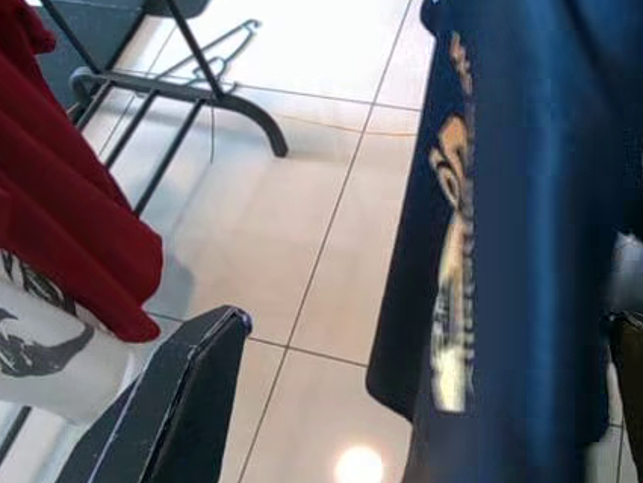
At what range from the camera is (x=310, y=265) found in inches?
43.64

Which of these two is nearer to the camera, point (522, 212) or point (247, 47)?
point (522, 212)

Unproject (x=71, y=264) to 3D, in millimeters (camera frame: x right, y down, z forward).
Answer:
(-286, 26, 748)

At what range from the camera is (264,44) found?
56.63 inches

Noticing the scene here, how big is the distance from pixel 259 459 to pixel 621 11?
3.112 ft

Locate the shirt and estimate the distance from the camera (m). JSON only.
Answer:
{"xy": [534, 188], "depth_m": 0.087}

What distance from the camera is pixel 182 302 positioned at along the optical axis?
3.697ft

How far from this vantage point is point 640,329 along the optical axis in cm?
9.0

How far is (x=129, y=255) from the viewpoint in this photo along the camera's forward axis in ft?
2.679

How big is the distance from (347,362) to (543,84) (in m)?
0.937

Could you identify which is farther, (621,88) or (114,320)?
(114,320)

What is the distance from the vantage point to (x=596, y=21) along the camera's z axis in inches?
3.50

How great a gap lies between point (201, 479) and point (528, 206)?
59mm

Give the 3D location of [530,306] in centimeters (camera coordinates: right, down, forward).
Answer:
(3.0, 0.9, 8.6)

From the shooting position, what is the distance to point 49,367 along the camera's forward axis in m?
0.739

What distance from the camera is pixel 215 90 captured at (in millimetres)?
1132

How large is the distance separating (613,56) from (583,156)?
1.6cm

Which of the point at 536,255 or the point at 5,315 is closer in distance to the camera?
the point at 536,255
